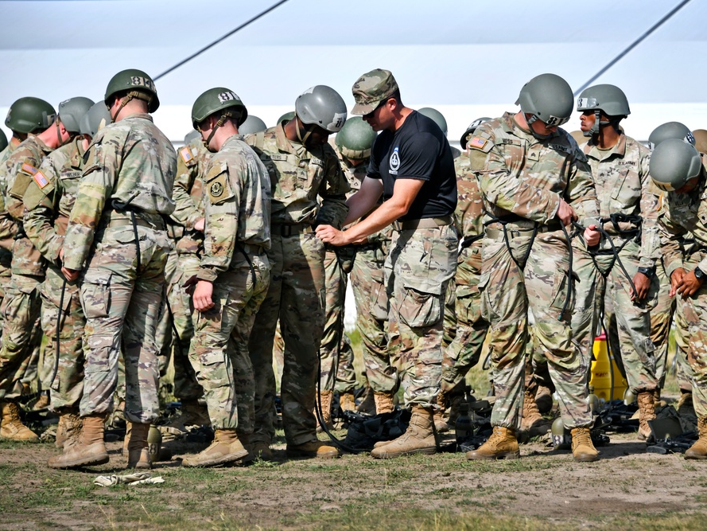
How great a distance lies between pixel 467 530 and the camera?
987 centimetres

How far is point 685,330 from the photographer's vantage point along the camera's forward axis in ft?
47.7

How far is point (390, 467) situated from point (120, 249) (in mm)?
2239

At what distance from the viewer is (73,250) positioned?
13.0 metres

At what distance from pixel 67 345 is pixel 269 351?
1412 mm

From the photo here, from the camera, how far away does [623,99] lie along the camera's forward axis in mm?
17748

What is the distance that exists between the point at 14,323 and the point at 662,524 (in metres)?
7.64

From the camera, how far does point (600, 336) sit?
2064cm

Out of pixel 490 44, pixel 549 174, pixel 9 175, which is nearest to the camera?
pixel 549 174

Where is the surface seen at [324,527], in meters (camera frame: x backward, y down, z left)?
(-10.14, 1.25, 0.14)

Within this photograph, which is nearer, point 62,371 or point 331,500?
point 331,500

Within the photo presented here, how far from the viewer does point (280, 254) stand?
1437 centimetres

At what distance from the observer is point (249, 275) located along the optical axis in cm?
1356

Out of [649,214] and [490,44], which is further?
[490,44]

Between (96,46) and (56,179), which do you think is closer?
(56,179)

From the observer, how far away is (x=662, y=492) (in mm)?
11881

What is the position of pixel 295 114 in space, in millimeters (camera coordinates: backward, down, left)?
(-14500, -1036, 398)

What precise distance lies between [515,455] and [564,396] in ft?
1.91

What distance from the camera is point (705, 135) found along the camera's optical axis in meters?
23.0

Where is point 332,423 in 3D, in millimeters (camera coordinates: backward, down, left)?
(-18235, 1364, 185)

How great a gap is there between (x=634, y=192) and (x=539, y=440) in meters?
2.77

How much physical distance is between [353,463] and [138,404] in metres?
1.63

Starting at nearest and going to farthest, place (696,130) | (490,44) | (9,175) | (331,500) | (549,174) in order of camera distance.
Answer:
(331,500) → (549,174) → (9,175) → (696,130) → (490,44)
